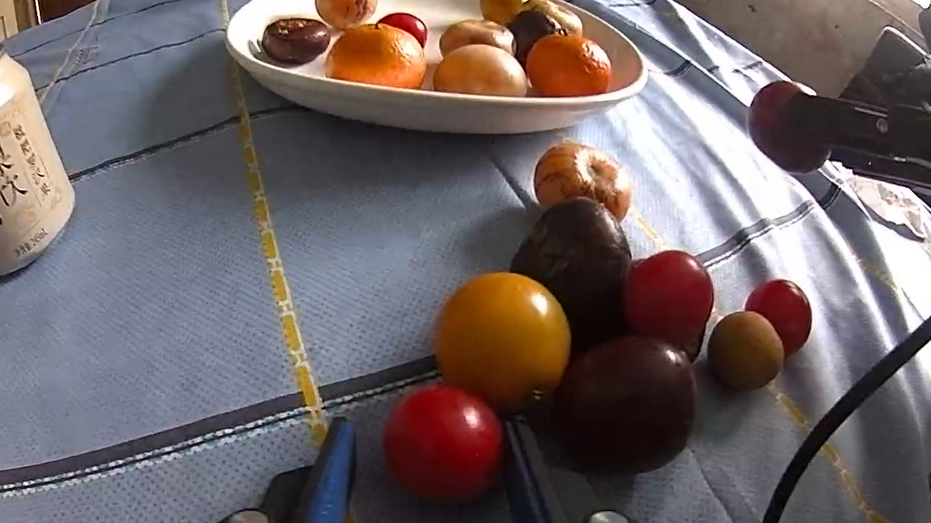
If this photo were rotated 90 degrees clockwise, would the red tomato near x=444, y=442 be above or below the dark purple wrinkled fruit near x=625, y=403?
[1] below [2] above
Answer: [2] above
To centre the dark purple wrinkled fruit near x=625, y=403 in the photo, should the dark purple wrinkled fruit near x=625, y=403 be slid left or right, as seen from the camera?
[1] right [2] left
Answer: [2] left
